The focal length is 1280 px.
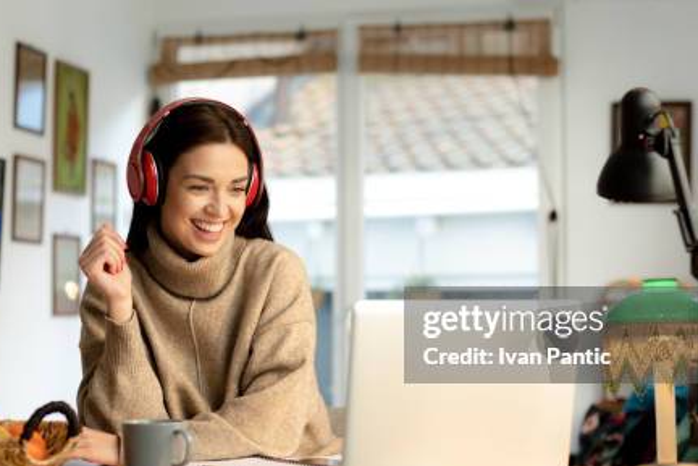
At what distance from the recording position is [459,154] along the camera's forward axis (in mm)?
5955

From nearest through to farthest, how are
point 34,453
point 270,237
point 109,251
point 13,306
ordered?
point 34,453 < point 109,251 < point 270,237 < point 13,306

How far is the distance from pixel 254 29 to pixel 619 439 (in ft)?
9.21

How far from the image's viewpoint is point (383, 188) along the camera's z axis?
6.04 m

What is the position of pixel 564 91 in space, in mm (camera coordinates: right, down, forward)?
(986, -647, 5856)

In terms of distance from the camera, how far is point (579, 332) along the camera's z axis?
221cm

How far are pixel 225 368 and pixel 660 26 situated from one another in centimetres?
416

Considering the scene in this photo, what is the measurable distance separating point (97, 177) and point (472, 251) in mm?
1745

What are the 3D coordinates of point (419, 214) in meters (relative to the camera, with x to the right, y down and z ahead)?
(0.33, -0.09, 5.98)

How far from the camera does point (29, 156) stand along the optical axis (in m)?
4.96

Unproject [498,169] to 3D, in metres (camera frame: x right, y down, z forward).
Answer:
(0.69, -0.30, 5.92)

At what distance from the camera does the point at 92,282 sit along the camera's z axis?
1.95m

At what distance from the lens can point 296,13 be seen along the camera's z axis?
20.2 ft

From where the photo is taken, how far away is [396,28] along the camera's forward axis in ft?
19.8

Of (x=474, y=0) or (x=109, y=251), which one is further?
(x=474, y=0)

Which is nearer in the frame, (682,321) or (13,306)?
(682,321)

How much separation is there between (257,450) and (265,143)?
439cm

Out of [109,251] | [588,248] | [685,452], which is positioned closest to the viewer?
[109,251]

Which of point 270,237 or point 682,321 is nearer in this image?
point 682,321

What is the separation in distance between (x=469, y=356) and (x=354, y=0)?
4700 millimetres

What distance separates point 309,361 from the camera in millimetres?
2039

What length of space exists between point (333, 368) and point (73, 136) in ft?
5.50

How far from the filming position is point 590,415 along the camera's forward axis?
16.7ft
